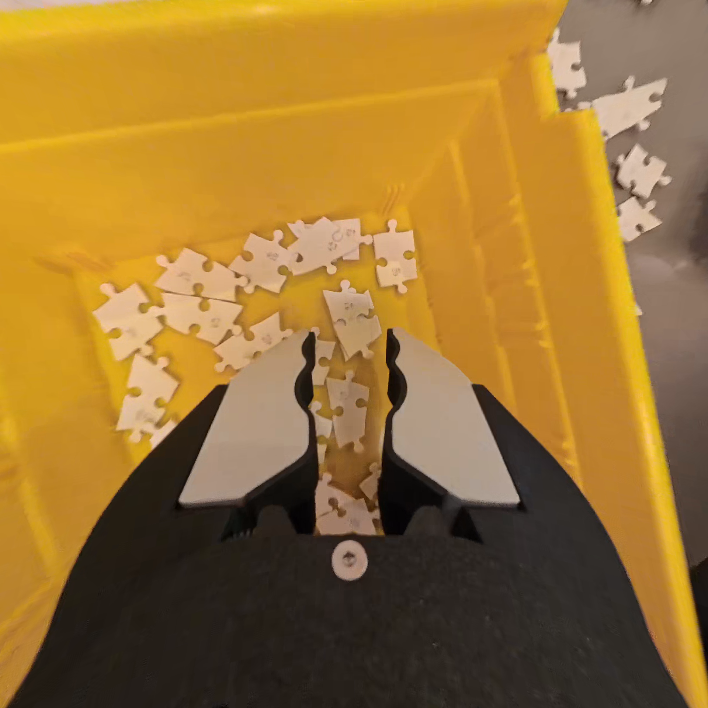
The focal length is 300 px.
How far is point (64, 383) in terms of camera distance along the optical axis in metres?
0.132

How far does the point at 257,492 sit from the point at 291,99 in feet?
0.367

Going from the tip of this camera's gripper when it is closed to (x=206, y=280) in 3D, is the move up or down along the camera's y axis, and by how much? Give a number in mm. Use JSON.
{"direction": "up", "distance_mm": 30}

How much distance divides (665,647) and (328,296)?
0.187m

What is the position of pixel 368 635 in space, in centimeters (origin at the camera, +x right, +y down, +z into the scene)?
(0.2, 3.9, 4.1)

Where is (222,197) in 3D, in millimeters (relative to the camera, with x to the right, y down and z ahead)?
(-57, -68, 128)

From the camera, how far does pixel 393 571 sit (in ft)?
0.156

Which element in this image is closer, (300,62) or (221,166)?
(300,62)

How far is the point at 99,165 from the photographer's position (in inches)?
3.79

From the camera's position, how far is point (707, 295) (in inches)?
8.37

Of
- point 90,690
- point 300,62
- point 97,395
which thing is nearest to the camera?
point 90,690

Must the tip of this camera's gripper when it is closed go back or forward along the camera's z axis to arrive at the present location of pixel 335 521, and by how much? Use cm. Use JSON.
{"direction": "forward", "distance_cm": 3.0}

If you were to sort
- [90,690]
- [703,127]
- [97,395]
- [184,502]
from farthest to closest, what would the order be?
[703,127], [97,395], [184,502], [90,690]

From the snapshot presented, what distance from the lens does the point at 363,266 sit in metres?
0.174

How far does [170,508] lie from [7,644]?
99 millimetres

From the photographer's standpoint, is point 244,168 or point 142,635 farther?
point 244,168

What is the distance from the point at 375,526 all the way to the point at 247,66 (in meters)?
0.210

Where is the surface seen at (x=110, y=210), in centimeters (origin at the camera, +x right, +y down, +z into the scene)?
(-9.6, -5.7, 11.8)

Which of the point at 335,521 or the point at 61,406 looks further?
the point at 335,521

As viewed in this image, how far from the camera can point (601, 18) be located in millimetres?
194

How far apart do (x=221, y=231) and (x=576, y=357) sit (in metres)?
0.166

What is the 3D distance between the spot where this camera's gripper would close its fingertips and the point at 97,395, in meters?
0.130

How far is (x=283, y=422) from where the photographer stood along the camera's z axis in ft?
0.261

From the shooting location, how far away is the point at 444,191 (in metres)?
0.142

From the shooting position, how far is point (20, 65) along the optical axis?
66mm

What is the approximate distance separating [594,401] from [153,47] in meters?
0.157

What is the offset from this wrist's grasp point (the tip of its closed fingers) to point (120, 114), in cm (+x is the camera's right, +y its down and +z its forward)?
(-6.4, -5.7, -6.1)
